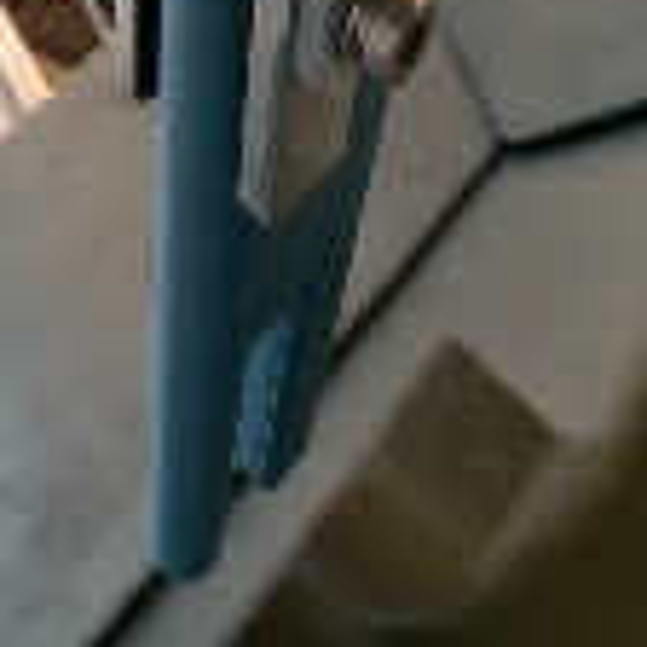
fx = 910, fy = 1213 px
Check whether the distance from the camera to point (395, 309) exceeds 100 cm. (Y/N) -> N
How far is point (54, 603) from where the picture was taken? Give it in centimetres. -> around 34.7 cm
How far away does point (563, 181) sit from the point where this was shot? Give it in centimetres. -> around 43.0 cm
